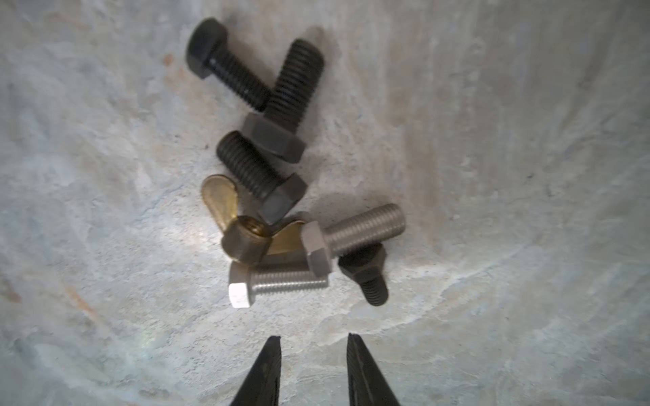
If every pixel's x is replaced by the image width minus x, which side of the dark screw near (208, 57) does the silver screw near (377, 224) land on, left or right?

left

Sweeping your eyes across this photo in one direction, from which side, right or left, should you start so that the silver screw near (377, 224) is seen before the dark screw near (208, 57)?

right

When a scanner sweeps this picture from top to bottom, does it reach the black screw near (269, 130) earlier than the dark screw near (208, 57)?

no

